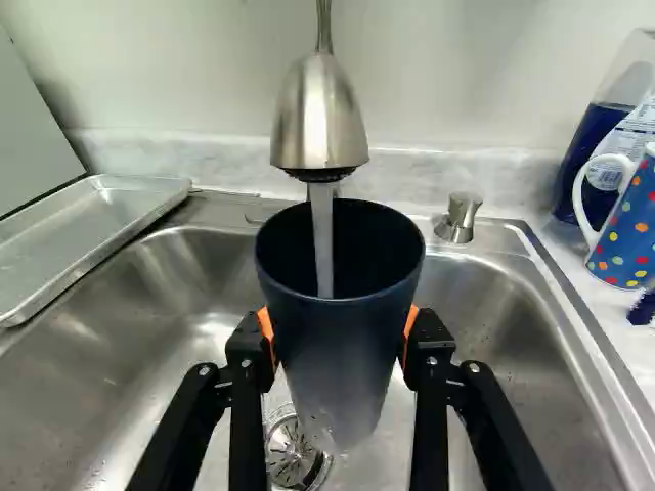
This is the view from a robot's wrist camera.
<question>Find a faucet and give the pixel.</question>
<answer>(319, 118)</answer>
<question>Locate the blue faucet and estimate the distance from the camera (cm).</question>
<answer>blue faucet not found</answer>
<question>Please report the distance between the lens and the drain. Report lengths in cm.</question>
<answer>34.4 centimetres</answer>
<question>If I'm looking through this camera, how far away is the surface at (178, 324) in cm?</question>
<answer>43.1 centimetres</answer>
